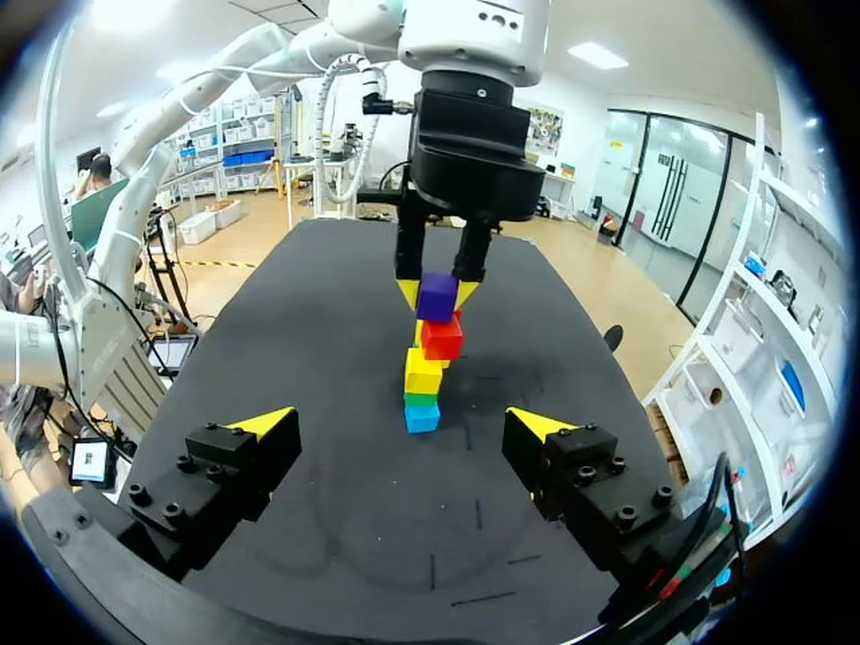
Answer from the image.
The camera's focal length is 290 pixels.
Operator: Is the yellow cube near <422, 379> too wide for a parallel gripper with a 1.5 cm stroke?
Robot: yes
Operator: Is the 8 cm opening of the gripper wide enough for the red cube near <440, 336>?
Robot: yes
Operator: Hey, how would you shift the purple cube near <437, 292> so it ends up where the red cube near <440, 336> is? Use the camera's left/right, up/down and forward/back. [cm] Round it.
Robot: right by 0; down by 4; forward by 1
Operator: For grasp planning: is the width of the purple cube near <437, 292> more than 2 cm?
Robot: yes
